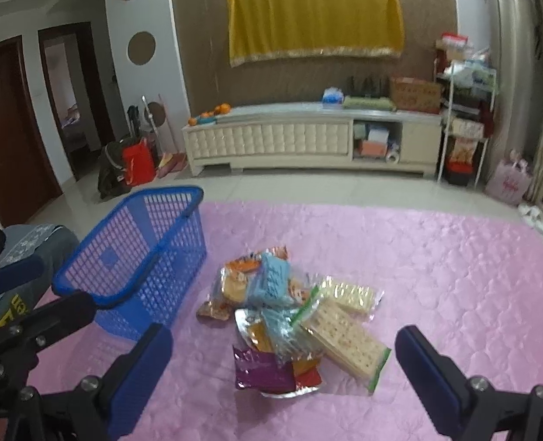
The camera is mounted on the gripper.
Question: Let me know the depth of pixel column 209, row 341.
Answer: Pixel column 209, row 341 appears at a camera distance of 11.8 in.

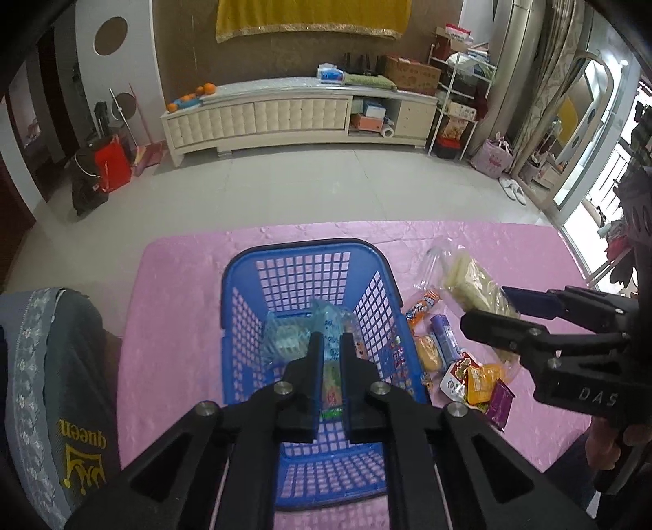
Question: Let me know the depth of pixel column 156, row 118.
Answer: Pixel column 156, row 118 appears at a camera distance of 45.4 in.

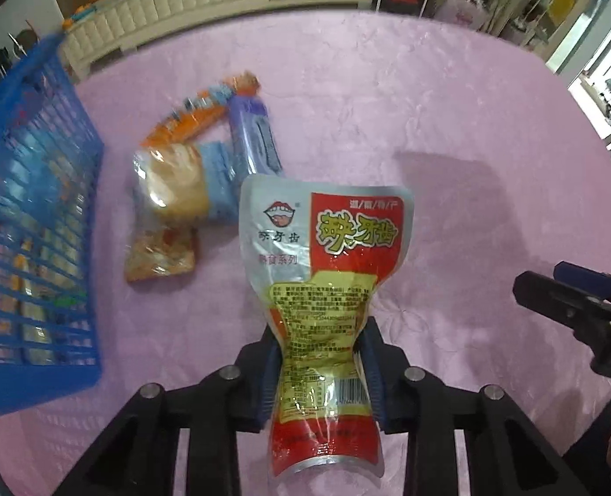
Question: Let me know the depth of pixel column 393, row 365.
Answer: Pixel column 393, row 365 appears at a camera distance of 3.2 in.

